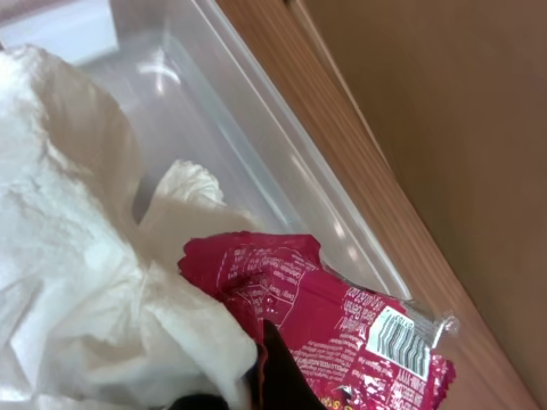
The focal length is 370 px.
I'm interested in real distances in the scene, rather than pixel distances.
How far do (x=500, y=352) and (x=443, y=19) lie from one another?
1.043 ft

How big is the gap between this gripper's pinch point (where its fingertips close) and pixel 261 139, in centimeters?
24.2

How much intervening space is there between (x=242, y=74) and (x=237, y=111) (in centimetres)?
4.7

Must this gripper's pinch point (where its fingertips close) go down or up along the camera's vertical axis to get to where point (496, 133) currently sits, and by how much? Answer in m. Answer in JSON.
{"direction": "up", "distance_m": 0.085}

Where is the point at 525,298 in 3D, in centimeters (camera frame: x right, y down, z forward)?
(21.1, 7.9, 32.2)

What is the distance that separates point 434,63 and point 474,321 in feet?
0.84

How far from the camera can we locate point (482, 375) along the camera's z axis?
376mm

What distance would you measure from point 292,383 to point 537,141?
0.27 metres

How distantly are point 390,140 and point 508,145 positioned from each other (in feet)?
0.41

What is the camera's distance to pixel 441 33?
0.28 m

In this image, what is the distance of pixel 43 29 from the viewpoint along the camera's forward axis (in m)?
0.25

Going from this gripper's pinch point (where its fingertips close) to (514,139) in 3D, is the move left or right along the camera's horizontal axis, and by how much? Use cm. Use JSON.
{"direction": "right", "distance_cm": 17.3}

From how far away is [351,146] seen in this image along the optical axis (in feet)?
1.31

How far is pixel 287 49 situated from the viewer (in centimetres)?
40.6

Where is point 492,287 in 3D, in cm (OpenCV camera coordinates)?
(20.0, 7.6, 34.9)

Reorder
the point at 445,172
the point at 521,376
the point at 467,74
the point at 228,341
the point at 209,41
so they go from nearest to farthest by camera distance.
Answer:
1. the point at 228,341
2. the point at 467,74
3. the point at 209,41
4. the point at 445,172
5. the point at 521,376

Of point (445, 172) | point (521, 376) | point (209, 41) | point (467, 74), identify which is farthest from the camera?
point (521, 376)

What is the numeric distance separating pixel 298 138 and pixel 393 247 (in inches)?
7.21

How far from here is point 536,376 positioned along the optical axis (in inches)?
14.00

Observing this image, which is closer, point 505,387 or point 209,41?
point 209,41

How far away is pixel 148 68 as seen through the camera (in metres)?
0.35

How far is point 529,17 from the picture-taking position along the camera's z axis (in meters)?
0.22

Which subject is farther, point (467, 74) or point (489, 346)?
point (489, 346)

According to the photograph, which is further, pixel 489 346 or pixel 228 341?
pixel 489 346

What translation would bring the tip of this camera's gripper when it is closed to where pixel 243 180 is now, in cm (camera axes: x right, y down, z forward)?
(-2.2, -5.7, 25.5)

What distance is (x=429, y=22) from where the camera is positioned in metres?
0.28

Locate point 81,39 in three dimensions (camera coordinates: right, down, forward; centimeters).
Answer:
(-14.9, -12.9, 27.7)
